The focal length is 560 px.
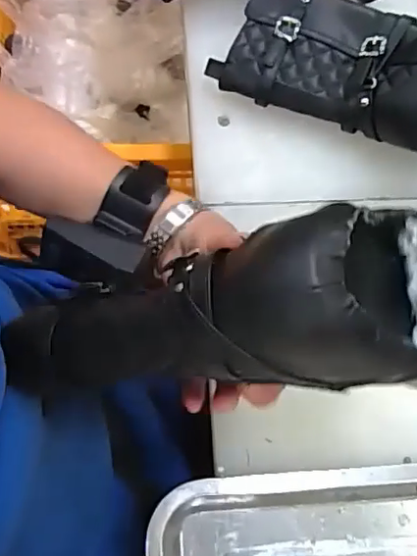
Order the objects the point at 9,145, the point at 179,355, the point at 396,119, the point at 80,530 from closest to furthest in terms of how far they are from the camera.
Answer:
the point at 179,355 → the point at 9,145 → the point at 80,530 → the point at 396,119

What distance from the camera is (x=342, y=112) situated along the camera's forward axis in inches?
19.12

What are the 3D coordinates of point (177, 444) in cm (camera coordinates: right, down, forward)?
(-2.9, 14.9, 50.7)

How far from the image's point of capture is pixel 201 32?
0.512m

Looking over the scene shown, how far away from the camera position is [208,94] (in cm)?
50.9

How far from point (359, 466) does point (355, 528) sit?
0.046m

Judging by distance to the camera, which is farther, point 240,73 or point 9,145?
point 240,73

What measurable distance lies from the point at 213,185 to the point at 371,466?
0.857ft

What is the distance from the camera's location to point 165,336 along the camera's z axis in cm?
27.4

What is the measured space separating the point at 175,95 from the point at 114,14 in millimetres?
164

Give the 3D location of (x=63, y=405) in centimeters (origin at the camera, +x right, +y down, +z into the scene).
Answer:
(-10.6, 9.2, 40.3)

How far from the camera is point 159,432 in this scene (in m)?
0.503

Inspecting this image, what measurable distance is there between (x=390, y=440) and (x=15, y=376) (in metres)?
0.277

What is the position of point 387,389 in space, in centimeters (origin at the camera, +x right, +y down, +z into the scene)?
(13.5, 8.4, 43.6)

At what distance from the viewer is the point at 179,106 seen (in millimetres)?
919

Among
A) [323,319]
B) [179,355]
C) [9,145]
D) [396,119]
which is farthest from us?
[396,119]

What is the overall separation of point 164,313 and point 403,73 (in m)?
0.311

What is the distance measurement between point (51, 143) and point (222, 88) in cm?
19.7

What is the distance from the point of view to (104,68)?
88.1 centimetres

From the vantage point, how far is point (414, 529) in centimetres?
42.2

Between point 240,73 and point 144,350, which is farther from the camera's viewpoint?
point 240,73

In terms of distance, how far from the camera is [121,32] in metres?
0.886

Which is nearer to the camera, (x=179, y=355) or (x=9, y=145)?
(x=179, y=355)
